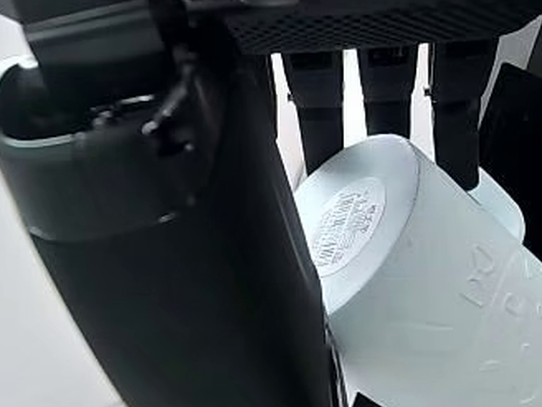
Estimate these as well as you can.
checking depth order, point (202,343) or point (529,328) nearer the camera? Format: JSON
Answer: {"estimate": "point (202,343)"}
checking depth order, point (473,30) or point (516,351) nearer the camera? Format: JSON
Answer: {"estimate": "point (473,30)"}
0.03 meters: is point (182,303) farther than that from the camera? Format: JSON
Answer: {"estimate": true}
what depth is point (65,30) at
Report lengths in metres. Format: JSON
Answer: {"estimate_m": 0.054}
What's the length of the vector from point (65,30) to point (529,328)? Report lengths in metres. Format: JSON
Answer: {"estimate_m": 0.109}
How much is the distance from point (516,351) to point (202,343)? Report lengths in metres. Format: JSON
Answer: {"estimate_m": 0.079}
